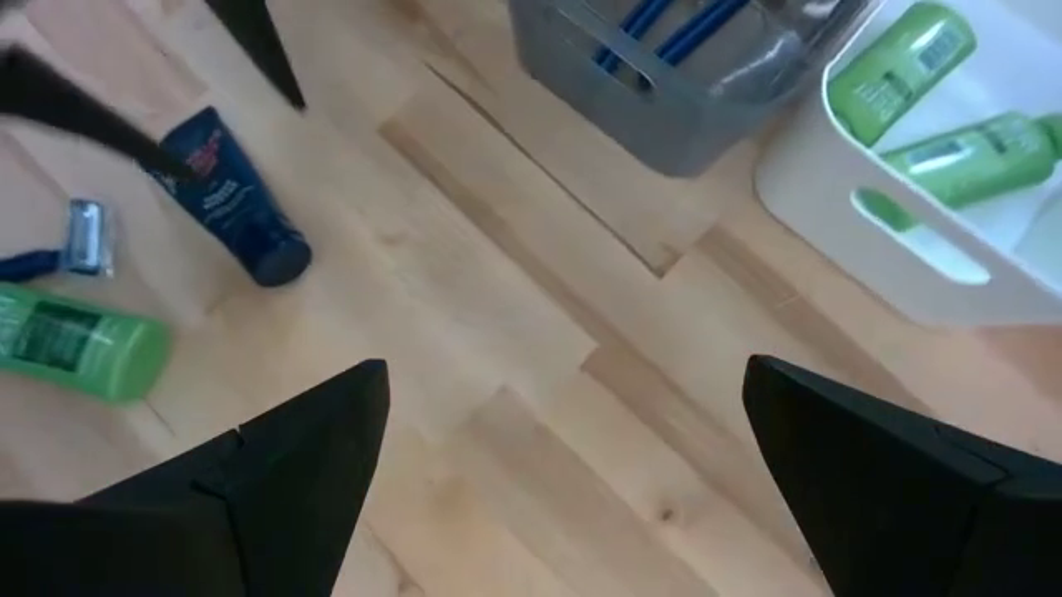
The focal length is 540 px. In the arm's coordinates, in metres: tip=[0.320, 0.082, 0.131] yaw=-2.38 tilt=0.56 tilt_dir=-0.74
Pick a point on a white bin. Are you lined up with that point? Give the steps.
White bin: pixel (968, 271)
Spot straight below the gripper: (564, 397)
Error right in the image ≈ 0.158 m
Error up in the image ≈ 0.048 m
Image right, in the arm's axes = (cos(yaw), sin(yaw)) = (cos(-2.38), sin(-2.38)) = (-0.724, -0.690)
Image up, in the arm's axes = (-sin(yaw), cos(yaw)) = (0.690, -0.724)
Move = error right × image right + error up × image up = 0.158 × (-0.724, -0.690) + 0.048 × (0.690, -0.724) = (-0.081, -0.144) m
New position = tip + move = (0.320, 0.082) + (-0.081, -0.144) = (0.239, -0.062) m
Length of the move = √((-0.081)² + (-0.144)²) = 0.165 m
Lined up (within 0.02 m)? 0.165 ≥ 0.02, so no
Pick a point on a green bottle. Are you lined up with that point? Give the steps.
Green bottle: pixel (93, 349)
Spot straight below the gripper: (564, 397)
Error right in the image ≈ -0.197 m
Error up in the image ≈ 0.018 m
Image right, in the arm's axes = (cos(yaw), sin(yaw)) = (cos(-2.38), sin(-2.38)) = (-0.724, -0.690)
Image up, in the arm's axes = (-sin(yaw), cos(yaw)) = (0.690, -0.724)
Move = error right × image right + error up × image up = -0.197 × (-0.724, -0.690) + 0.018 × (0.690, -0.724) = (0.155, 0.123) m
New position = tip + move = (0.320, 0.082) + (0.155, 0.123) = (0.475, 0.205) m
Length of the move = √(0.155² + 0.123²) = 0.198 m
Lined up (within 0.02 m)? 0.198 ≥ 0.02, so no
